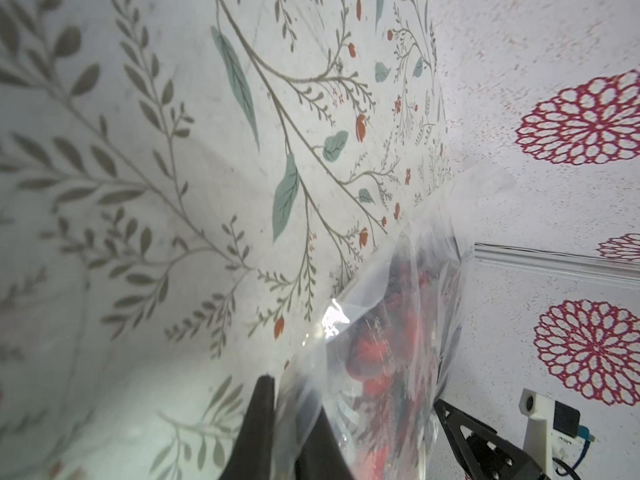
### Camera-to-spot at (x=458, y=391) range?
The photo places the spot at (x=458, y=391) at a depth of 767 mm.

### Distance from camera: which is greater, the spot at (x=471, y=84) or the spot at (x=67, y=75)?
Given the spot at (x=471, y=84) and the spot at (x=67, y=75), the farther one from the lens is the spot at (x=471, y=84).

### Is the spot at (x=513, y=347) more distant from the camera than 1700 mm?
Nope.

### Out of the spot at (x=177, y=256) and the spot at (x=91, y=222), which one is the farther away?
Out of the spot at (x=177, y=256) and the spot at (x=91, y=222), the one further from the camera is the spot at (x=177, y=256).

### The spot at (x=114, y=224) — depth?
In camera coordinates, the spot at (x=114, y=224) has a depth of 66 mm.

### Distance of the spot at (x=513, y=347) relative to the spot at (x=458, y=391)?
The vector from the spot at (x=458, y=391) to the spot at (x=513, y=347) has a length of 175 mm.

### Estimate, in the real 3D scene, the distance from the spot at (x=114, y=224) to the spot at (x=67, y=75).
The Euclidean distance from the spot at (x=114, y=224) to the spot at (x=67, y=75) measures 34 mm.

